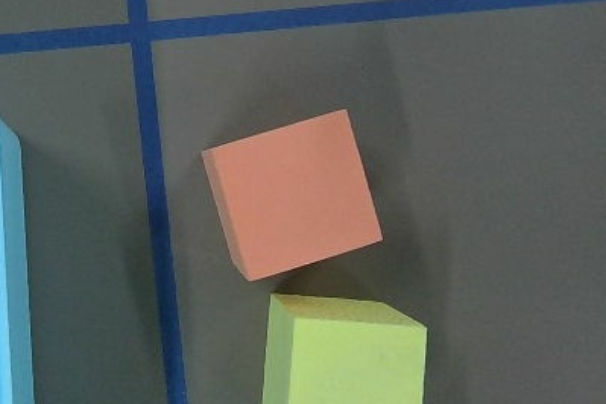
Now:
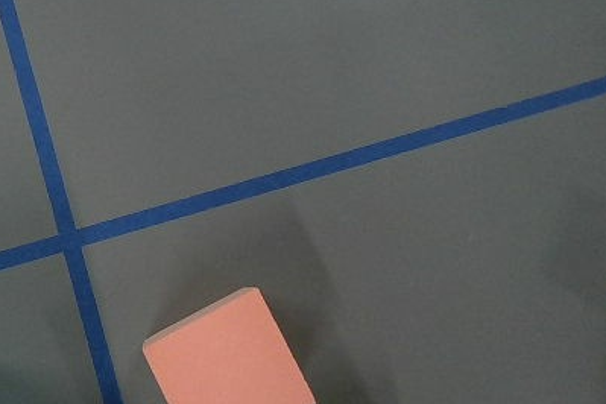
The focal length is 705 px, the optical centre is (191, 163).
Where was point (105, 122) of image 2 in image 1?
out of view
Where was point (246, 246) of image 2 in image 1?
[327, 75]
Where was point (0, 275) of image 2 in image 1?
[60, 54]
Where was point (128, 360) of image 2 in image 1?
[180, 170]
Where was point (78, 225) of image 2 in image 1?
[150, 17]
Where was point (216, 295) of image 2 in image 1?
[285, 120]
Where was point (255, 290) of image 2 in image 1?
[344, 112]
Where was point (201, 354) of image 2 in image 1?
[272, 166]
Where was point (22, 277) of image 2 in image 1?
[82, 60]
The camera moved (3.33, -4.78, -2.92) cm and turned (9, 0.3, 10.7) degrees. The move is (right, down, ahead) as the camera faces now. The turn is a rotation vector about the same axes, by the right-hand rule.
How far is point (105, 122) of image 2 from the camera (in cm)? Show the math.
Same point in image 1: out of view, so can't triangulate
Estimated depth ≈ 40.8 cm
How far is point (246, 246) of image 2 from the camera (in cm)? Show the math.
Same point in image 1: (327, 75)
Lens distortion: small
With the camera's turn undone = (327, 75) rotated by (-9, -0.3, -10.7) degrees = (314, 163)
Shift in y = 163 - 246 = -83 px
Pixels from centre = 163 - 163 = 0 px
Depth = (focal length · move down - pixels from centre · move ahead) / shift = (705 · (-4.78) - 0 · (-2.92)) / (-83) = (-3369.9 - 0) / (-83) = -3369.9 / (-83) = 40.6 cm
